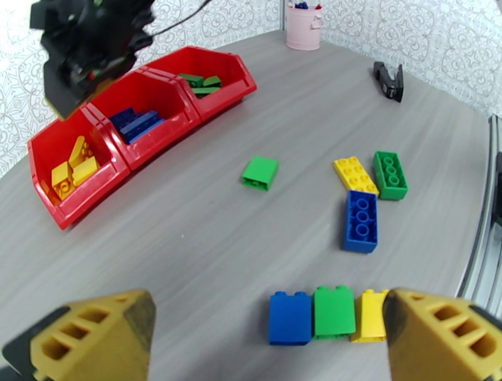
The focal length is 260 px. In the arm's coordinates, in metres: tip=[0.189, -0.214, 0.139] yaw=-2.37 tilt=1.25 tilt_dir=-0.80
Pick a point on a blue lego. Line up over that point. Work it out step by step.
Blue lego: pixel (290, 322)
Going straight down, the gripper lands at: (267, 351)
Gap right in the picture ≈ 0.017 m
Gap up in the picture ≈ 0.019 m
Picture right, in the arm's axes = (cos(yaw), sin(yaw)) = (cos(-2.37), sin(-2.37)) = (-0.717, -0.697)
Picture up, in the arm's axes = (-sin(yaw), cos(yaw)) = (0.697, -0.717)
Move = gap right · picture right + gap up · picture up = 0.017 · (-0.717, -0.697) + 0.019 · (0.697, -0.717) = (0.001, -0.025) m
Target = tip + move = (0.189, -0.214) + (0.001, -0.025) = (0.190, -0.239) m
Distance to move = √(0.001² + (-0.025)²) = 0.025 m
Lined up to begin with (within 0.02 m)? 0.025 ≥ 0.02, so no
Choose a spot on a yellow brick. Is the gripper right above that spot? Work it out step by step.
Yellow brick: pixel (351, 171)
Going straight down, the gripper lands at: (267, 351)
Gap right in the picture ≈ 0.104 m
Gap up in the picture ≈ 0.194 m
Picture right, in the arm's axes = (cos(yaw), sin(yaw)) = (cos(-2.37), sin(-2.37)) = (-0.717, -0.697)
Picture up, in the arm's axes = (-sin(yaw), cos(yaw)) = (0.697, -0.717)
Move = gap right · picture right + gap up · picture up = 0.104 · (-0.717, -0.697) + 0.194 · (0.697, -0.717) = (0.061, -0.212) m
Target = tip + move = (0.189, -0.214) + (0.061, -0.212) = (0.250, -0.426) m
Distance to move = √(0.061² + (-0.212)²) = 0.221 m
Lined up (within 0.02 m)? 0.221 ≥ 0.02, so no
